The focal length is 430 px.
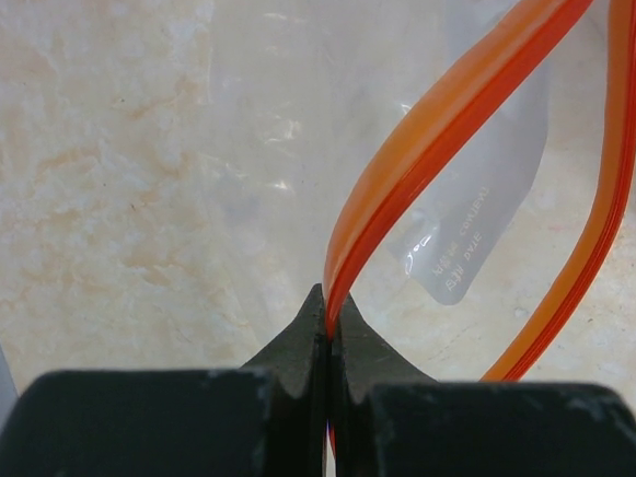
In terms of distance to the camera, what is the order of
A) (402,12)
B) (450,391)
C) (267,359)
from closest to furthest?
(450,391) → (267,359) → (402,12)

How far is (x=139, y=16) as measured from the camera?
13.95 inches

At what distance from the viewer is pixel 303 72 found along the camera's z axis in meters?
0.33

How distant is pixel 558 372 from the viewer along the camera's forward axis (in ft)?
1.03

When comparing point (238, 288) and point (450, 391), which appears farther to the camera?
point (238, 288)

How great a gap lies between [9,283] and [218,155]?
27.4cm

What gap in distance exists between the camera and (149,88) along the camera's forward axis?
363 mm

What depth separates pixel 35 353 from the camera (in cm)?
44.9

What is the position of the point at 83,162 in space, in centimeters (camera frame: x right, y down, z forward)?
(-21.3, -6.9, 39.3)

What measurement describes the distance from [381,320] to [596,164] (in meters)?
0.19

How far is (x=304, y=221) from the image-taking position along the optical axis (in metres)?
0.35

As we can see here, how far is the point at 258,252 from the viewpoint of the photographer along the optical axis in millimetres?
362

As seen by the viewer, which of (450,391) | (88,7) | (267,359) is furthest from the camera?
(88,7)

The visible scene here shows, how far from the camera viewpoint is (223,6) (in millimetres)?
334

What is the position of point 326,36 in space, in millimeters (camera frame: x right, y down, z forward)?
(7, -150, 318)

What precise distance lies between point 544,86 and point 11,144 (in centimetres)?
46.3

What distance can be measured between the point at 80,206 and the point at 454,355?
0.36 m

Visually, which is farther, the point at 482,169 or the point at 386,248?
the point at 386,248

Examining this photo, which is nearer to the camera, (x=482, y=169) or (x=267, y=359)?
(x=267, y=359)

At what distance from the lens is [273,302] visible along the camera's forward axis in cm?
36.6

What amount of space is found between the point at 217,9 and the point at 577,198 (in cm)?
30.4

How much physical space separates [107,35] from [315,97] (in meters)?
0.19

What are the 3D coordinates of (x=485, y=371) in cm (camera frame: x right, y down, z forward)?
(13.1, 10.4, 32.8)
